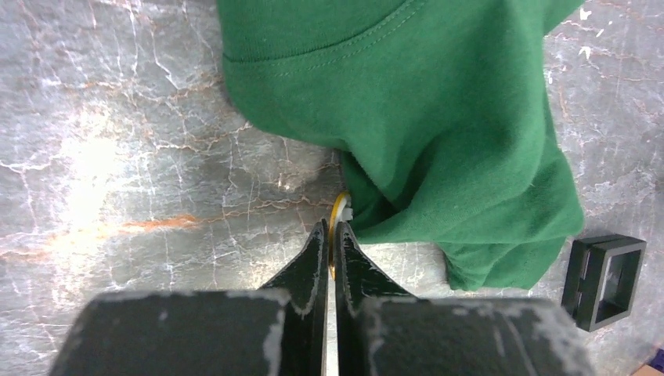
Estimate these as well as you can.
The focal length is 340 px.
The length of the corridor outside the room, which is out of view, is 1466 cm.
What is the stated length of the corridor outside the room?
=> 1466 cm
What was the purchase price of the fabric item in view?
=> The photo does not show what the fabric item cost.
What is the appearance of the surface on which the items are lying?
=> Grey, with irregular brownish crack-like veins
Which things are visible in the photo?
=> Green cloth, black open frame-like object, thin yellow-edged object, dark gripper jaws
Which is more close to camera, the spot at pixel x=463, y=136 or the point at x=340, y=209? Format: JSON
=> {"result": "spot at pixel x=463, y=136"}
